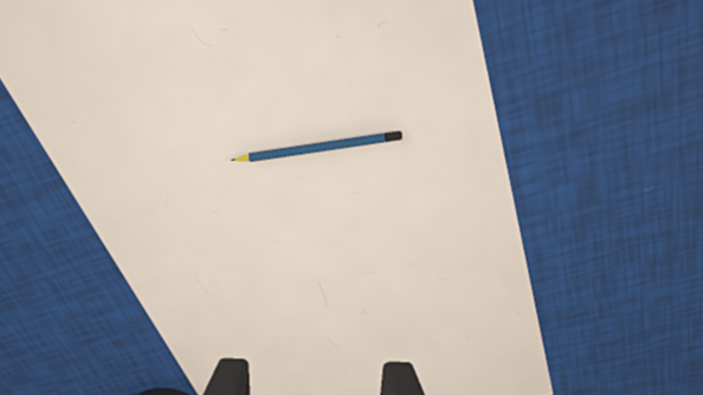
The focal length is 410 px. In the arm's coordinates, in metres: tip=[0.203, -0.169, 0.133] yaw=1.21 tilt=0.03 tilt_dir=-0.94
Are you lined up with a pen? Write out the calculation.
Pen: pixel (321, 147)
Spot straight below the gripper: (325, 158)
Gap right in the picture ≈ -0.003 m
Gap up in the picture ≈ 0.011 m
Picture right, in the arm's axes = (cos(yaw), sin(yaw)) = (cos(1.21), sin(1.21)) = (0.353, 0.936)
Picture up, in the arm's axes = (-sin(yaw), cos(yaw)) = (-0.936, 0.353)
Move = gap right × picture right + gap up × picture up = -0.003 × (0.353, 0.936) + 0.011 × (-0.936, 0.353) = (-0.011, 0.001) m
New position = tip + move = (0.203, -0.169) + (-0.011, 0.001) = (0.192, -0.168) m
Length of the move = √((-0.011)² + 0.001²) = 0.011 m
Lined up (within 0.02 m)? 0.011 < 0.02, so yes
